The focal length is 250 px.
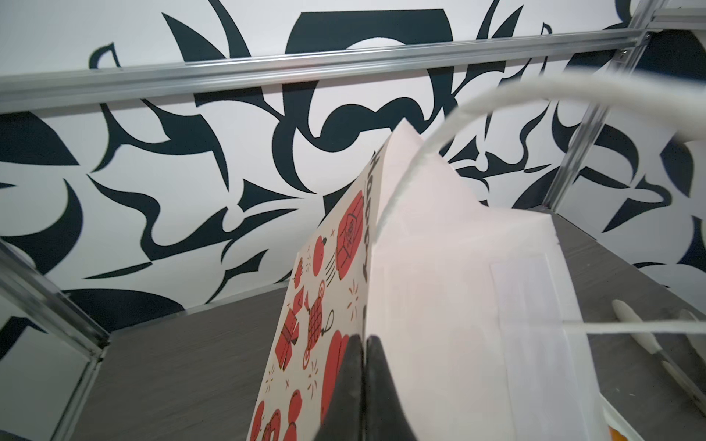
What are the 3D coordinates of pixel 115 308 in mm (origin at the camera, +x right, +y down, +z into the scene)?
(-484, 179, 483)

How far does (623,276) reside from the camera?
1.825 feet

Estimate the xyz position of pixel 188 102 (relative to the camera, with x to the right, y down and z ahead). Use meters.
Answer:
(-0.246, -0.144, 0.348)

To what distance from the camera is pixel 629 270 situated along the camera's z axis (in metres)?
0.570

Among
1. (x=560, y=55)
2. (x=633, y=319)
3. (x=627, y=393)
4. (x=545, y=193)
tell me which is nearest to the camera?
(x=627, y=393)

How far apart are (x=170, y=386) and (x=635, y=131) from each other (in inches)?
42.42

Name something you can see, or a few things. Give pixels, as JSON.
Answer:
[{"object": "bag", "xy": [439, 286]}]

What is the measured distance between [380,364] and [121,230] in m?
0.527

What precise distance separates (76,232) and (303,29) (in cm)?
46.0

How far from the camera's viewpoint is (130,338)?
0.469 m

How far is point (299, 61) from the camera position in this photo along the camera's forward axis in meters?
0.347

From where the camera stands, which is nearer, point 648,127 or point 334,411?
point 334,411

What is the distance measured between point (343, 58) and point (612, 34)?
58.2 cm

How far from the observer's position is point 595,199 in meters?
0.684

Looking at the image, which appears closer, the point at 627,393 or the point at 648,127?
the point at 627,393

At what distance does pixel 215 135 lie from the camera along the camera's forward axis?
0.383 metres

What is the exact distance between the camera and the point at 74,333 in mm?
450

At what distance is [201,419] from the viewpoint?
37.5cm
